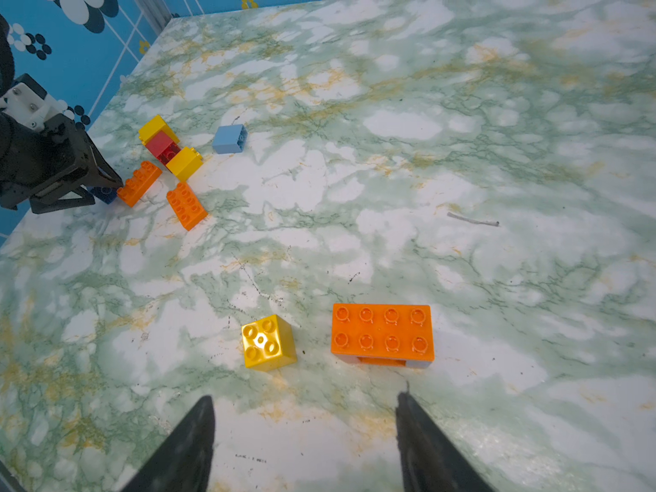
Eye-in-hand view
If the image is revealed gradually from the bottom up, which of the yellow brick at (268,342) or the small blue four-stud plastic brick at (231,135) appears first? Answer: the yellow brick
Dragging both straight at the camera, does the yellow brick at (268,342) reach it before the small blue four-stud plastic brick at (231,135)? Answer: yes
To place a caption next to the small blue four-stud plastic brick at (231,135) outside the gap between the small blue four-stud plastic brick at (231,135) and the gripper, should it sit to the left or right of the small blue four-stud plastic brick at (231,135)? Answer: left
